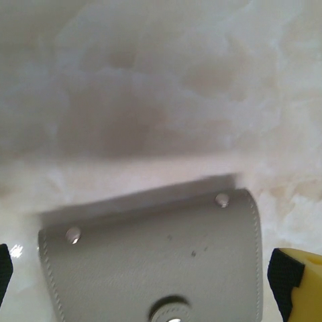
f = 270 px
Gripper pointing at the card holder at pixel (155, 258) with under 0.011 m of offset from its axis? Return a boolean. false
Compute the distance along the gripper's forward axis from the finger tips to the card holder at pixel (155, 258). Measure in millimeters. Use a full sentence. Ignoring sideways offset, the card holder at pixel (155, 258) is ahead of the fingertips along the tool axis by 21 mm.
